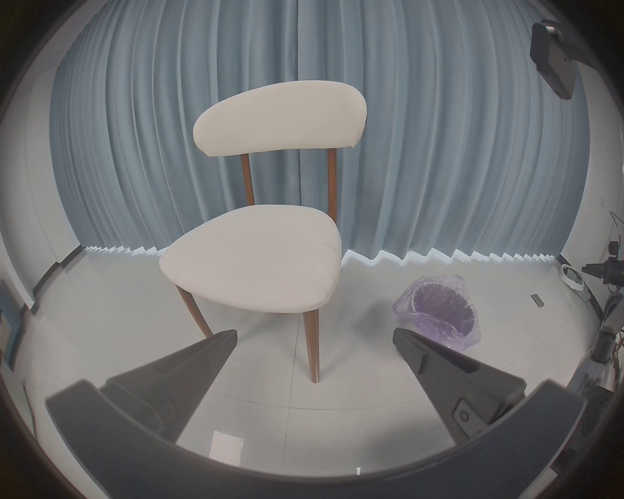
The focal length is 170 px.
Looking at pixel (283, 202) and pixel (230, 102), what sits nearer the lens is pixel (230, 102).
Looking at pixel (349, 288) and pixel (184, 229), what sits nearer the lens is pixel (349, 288).
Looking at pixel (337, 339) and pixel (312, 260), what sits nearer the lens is pixel (312, 260).
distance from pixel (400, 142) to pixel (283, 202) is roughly sixty-five centimetres
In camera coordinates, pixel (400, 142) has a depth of sixty-six centimetres.
